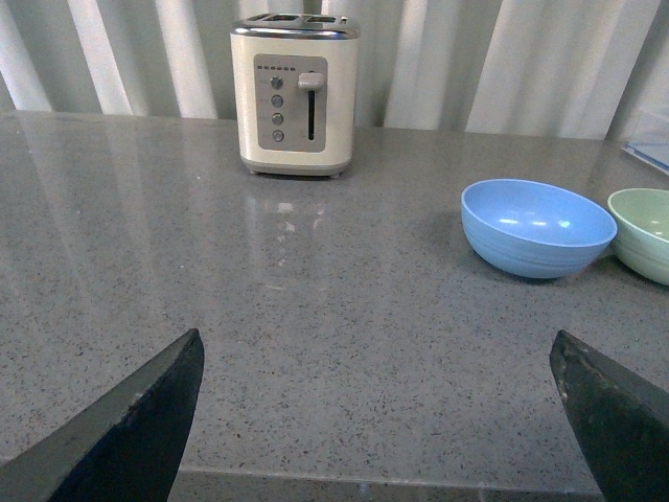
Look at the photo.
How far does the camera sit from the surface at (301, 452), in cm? 23.3 cm.
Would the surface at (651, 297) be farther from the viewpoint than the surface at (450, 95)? No.
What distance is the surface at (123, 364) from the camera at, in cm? 28.0 cm.
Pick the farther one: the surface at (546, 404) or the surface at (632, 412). The surface at (546, 404).
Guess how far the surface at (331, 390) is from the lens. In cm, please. 26.9 cm.
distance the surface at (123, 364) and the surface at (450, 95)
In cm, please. 70.9 cm.
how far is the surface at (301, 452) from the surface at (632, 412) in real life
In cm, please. 19.1 cm.
